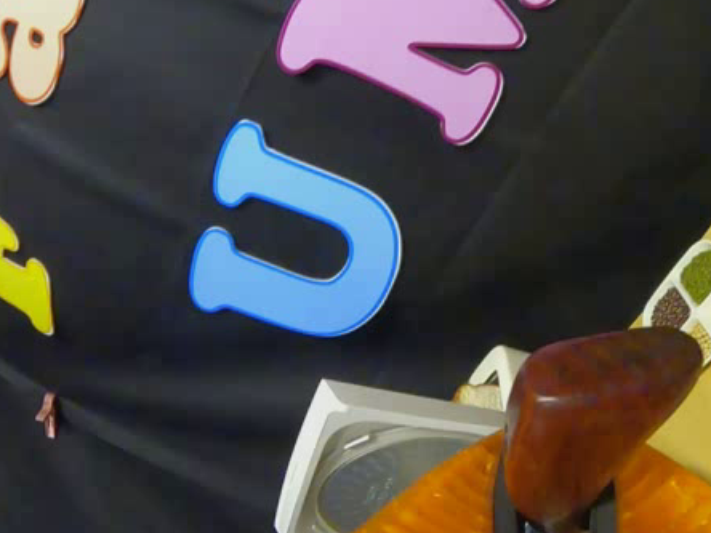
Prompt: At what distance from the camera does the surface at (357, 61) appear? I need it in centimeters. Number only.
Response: 58.5

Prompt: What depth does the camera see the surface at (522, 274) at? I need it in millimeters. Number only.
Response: 702

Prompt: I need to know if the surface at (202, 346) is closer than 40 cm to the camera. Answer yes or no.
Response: no

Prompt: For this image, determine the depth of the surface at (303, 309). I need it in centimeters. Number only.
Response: 77.4

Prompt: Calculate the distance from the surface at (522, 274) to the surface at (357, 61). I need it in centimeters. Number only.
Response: 40.0

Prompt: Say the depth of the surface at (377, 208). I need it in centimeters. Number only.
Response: 67.6

